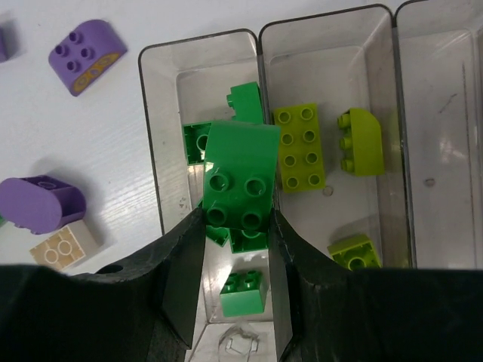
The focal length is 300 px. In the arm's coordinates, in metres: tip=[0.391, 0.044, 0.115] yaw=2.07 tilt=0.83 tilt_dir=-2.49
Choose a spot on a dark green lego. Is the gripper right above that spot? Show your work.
Dark green lego: at (240, 177)
Spot straight below the gripper: (236, 216)
Offset right in the picture ≈ 0.004 m
Offset up in the picture ≈ 0.020 m
Picture right, in the arm's axes = (cos(yaw), sin(yaw)) = (cos(2.07), sin(2.07)) = (-0.479, 0.878)
Picture up, in the arm's axes = (-sin(yaw), cos(yaw)) = (-0.878, -0.479)
Move = offset right × picture right + offset up × picture up = 0.004 × (-0.479, 0.878) + 0.020 × (-0.878, -0.479) = (-0.019, -0.006) m
Goal = tip + move = (0.391, 0.044) + (-0.019, -0.006) = (0.372, 0.038) m
Distance to move = √((-0.019)² + (-0.006)²) = 0.01992 m
Lined up (within 0.02 m)? 0.01992 < 0.02, so yes
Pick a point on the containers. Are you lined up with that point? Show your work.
Containers: at (152, 136)
Spot straight below the gripper: (236, 216)
Offset right in the picture ≈ -0.065 m
Offset up in the picture ≈ 0.044 m
Picture right, in the arm's axes = (cos(yaw), sin(yaw)) = (cos(2.07), sin(2.07)) = (-0.479, 0.878)
Picture up, in the arm's axes = (-sin(yaw), cos(yaw)) = (-0.878, -0.479)
Move = offset right × picture right + offset up × picture up = -0.065 × (-0.479, 0.878) + 0.044 × (-0.878, -0.479) = (-0.007, -0.078) m
Goal = tip + move = (0.391, 0.044) + (-0.007, -0.078) = (0.384, -0.034) m
Distance to move = √((-0.007)² + (-0.078)²) = 0.078 m
Lined up (within 0.02 m)? 0.078 ≥ 0.02, so no
